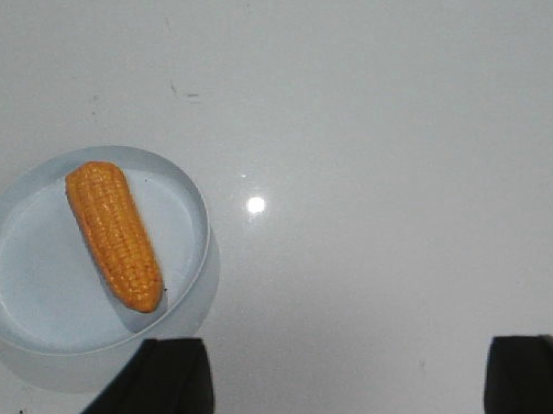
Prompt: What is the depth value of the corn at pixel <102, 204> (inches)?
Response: Maybe 16.3 in.

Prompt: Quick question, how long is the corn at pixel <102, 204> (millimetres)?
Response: It comes to about 129 mm.

